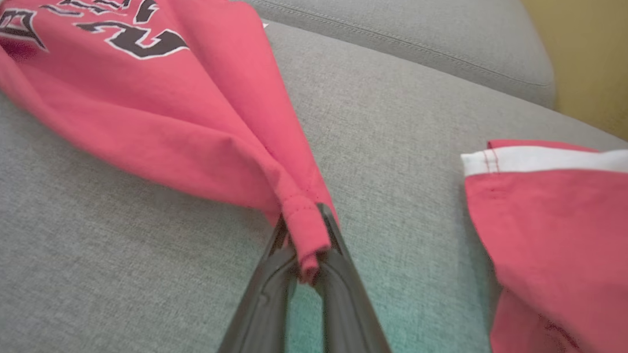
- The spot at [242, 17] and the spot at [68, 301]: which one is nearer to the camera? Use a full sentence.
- Of the spot at [68, 301] and the spot at [242, 17], the one nearer the lens is the spot at [68, 301].
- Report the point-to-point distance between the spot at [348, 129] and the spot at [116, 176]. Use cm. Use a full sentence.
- The vector from the spot at [348, 129] to the spot at [116, 176] has a length of 13.5 centimetres.
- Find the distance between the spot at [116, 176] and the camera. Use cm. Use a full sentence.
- The z-distance from the camera to the spot at [116, 176] is 13.5 centimetres.
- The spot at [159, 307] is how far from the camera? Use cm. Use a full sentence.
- The spot at [159, 307] has a depth from the camera of 10.5 centimetres.
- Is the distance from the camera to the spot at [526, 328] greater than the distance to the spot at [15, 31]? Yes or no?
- No.
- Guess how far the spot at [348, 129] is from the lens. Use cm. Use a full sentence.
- From the viewpoint of this photo, the spot at [348, 129] is 19.0 centimetres away.
